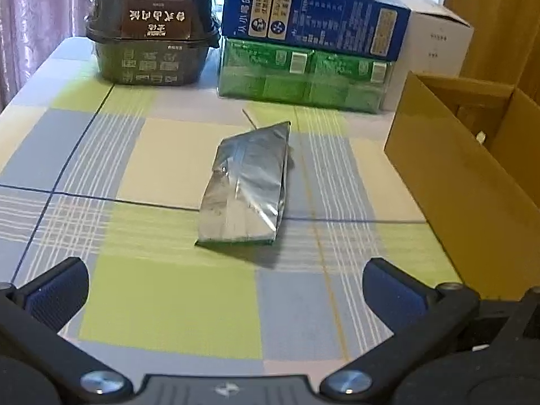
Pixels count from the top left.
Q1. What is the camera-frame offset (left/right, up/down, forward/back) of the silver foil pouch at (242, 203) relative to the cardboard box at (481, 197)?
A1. Left: 238 mm / down: 4 mm / forward: 40 mm.

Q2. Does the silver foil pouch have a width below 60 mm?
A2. No.

